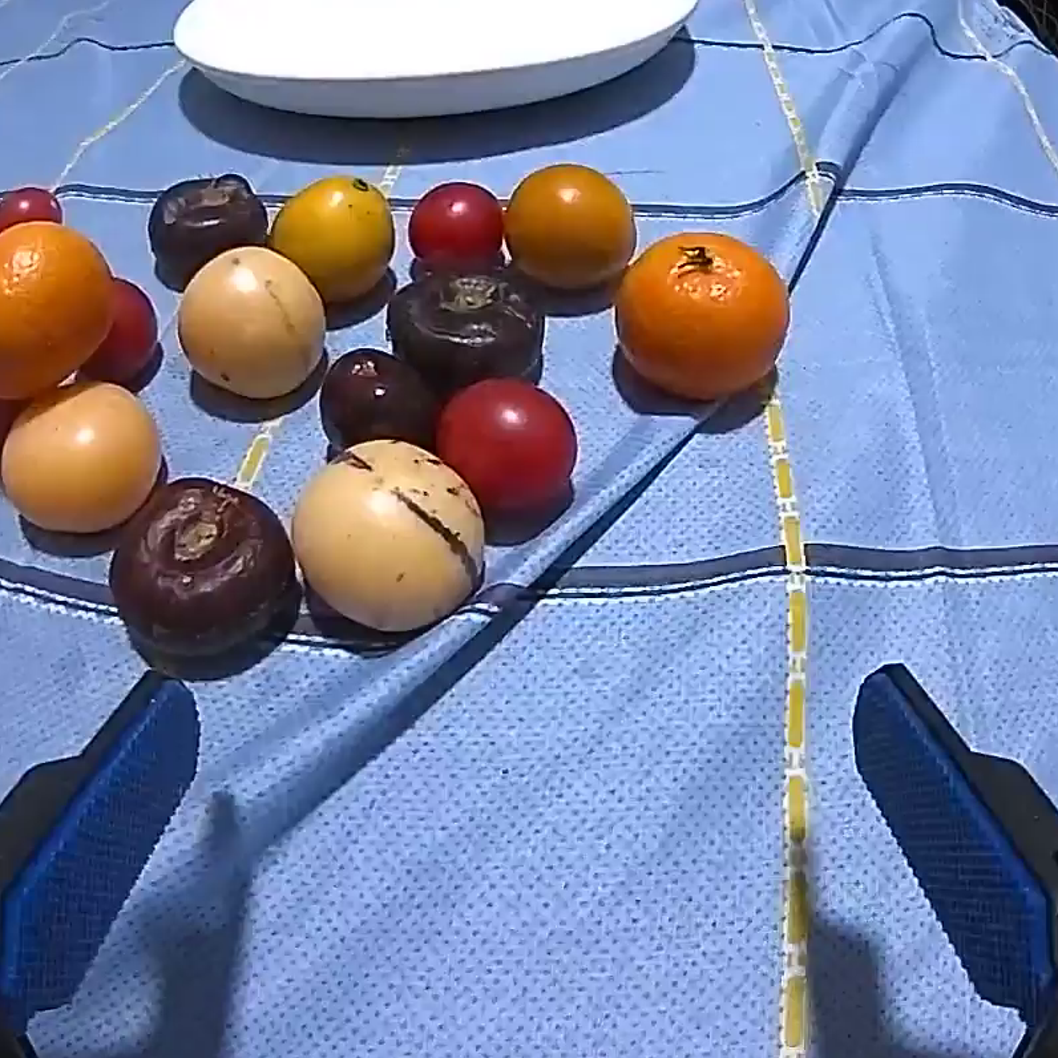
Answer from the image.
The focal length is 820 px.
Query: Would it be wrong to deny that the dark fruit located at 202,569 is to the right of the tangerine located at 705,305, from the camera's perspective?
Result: no
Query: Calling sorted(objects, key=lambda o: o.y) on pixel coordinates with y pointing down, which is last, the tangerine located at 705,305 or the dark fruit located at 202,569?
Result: the dark fruit
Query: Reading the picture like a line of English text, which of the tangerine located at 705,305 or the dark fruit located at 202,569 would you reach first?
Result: the dark fruit
